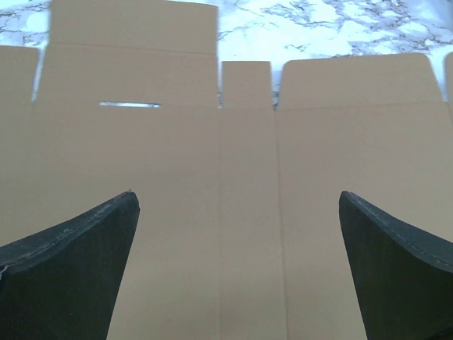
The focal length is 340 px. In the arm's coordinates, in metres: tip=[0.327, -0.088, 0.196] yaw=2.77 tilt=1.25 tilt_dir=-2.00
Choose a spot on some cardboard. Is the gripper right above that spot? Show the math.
Cardboard: at (244, 170)
Spot straight below the gripper: (209, 246)
Error right in the picture ≈ 0.032 m
Error up in the picture ≈ 0.075 m
Picture right, in the arm's axes = (cos(yaw), sin(yaw)) = (cos(2.77), sin(2.77)) = (-0.932, 0.363)
Picture up, in the arm's axes = (-sin(yaw), cos(yaw)) = (-0.363, -0.932)
Move = error right * picture right + error up * picture up = 0.032 * (-0.932, 0.363) + 0.075 * (-0.363, -0.932) = (-0.057, -0.058) m
Target = tip + move = (0.327, -0.088) + (-0.057, -0.058) = (0.270, -0.146) m
Length of the move = sqrt((-0.057)^2 + (-0.058)^2) = 0.081 m
Lined up (within 0.02 m)? 0.081 >= 0.02, so no
